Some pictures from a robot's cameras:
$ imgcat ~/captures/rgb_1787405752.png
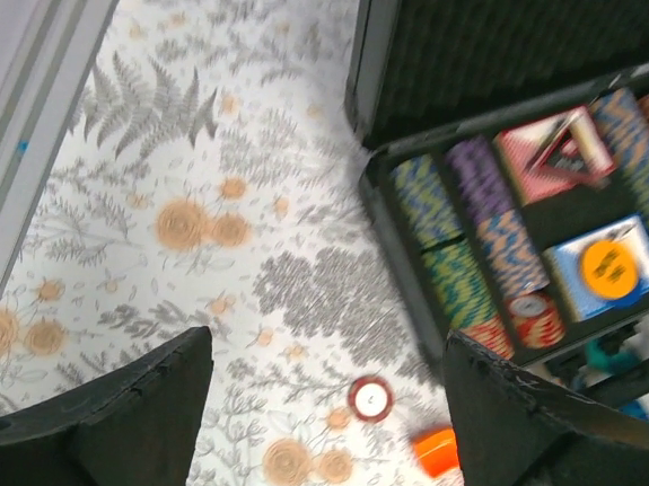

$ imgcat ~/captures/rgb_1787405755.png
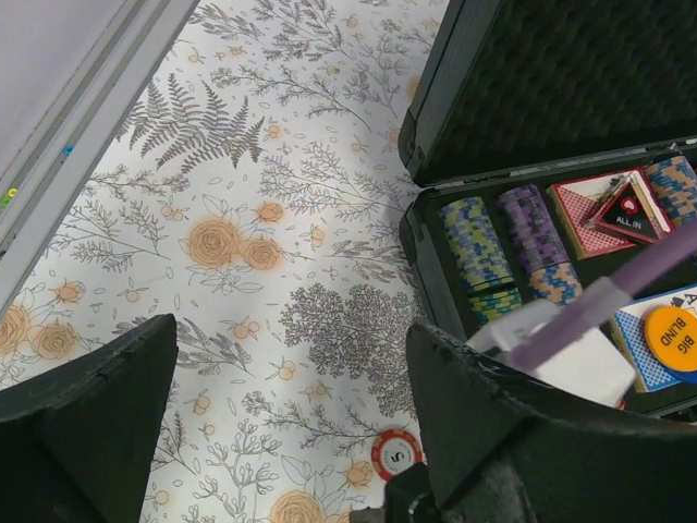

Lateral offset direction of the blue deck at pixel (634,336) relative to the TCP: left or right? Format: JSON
{"estimate": "right"}
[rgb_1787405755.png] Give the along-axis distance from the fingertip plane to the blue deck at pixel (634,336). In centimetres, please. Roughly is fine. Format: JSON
{"estimate_cm": 10}
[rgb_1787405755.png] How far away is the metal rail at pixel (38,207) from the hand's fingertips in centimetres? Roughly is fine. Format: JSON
{"estimate_cm": 34}
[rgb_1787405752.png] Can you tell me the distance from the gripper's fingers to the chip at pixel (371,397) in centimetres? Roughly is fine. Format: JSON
{"estimate_cm": 28}
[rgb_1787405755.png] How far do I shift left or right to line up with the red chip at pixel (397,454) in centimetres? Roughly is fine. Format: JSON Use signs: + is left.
{"left_cm": -8}
